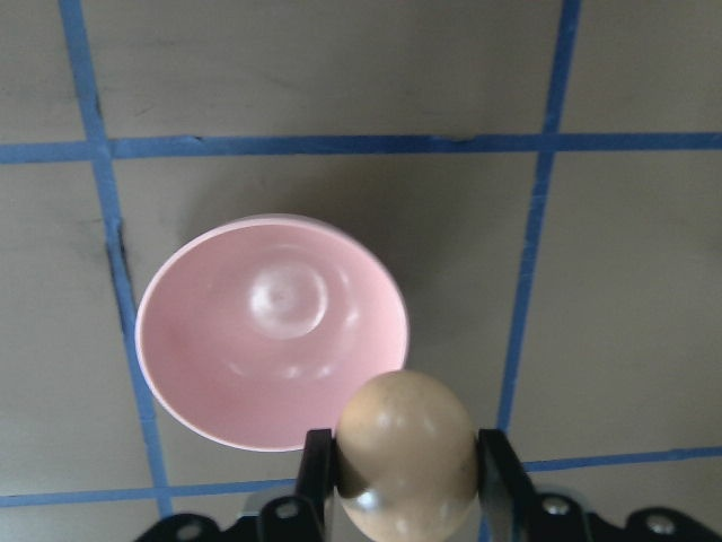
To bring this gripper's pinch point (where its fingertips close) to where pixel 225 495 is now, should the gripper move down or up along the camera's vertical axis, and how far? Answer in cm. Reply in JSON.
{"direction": "down", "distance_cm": 10.0}

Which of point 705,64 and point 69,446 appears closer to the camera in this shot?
point 705,64

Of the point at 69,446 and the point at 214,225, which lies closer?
the point at 214,225

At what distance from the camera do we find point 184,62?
24.7cm

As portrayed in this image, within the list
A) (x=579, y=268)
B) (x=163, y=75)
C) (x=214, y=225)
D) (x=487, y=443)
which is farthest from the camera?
(x=579, y=268)

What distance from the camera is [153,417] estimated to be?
0.33m

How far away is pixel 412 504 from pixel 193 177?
0.20 m

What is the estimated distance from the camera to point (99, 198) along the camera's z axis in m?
0.27

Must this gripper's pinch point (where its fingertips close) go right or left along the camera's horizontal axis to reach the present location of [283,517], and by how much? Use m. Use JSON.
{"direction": "left", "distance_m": 0.029}

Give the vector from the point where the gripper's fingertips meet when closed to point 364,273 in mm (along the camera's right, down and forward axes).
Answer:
(-12, -56, 121)

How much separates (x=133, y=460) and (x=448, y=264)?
0.24 metres

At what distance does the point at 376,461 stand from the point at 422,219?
6.92 inches

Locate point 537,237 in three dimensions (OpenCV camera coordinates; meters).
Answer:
(0.099, -0.019, 0.302)

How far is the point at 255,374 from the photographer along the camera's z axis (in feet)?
0.97

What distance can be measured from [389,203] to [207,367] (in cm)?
13.2

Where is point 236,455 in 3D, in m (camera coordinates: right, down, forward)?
(-0.088, 0.125, 0.353)

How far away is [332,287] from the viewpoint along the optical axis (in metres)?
0.29

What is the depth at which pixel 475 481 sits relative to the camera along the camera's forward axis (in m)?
0.14

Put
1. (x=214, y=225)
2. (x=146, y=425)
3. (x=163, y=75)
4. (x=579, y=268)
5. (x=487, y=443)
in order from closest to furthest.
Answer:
(x=487, y=443) < (x=163, y=75) < (x=214, y=225) < (x=579, y=268) < (x=146, y=425)

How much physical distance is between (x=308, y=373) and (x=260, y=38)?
0.18m

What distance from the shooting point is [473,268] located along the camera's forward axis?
0.31 m

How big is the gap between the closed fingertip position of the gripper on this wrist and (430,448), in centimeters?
2.7

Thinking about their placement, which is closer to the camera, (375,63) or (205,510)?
(375,63)

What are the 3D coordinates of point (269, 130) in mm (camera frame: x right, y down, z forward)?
(-49, -70, 263)

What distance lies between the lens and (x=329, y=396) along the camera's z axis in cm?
29.5

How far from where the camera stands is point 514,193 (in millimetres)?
289

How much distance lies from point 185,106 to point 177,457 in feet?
0.75
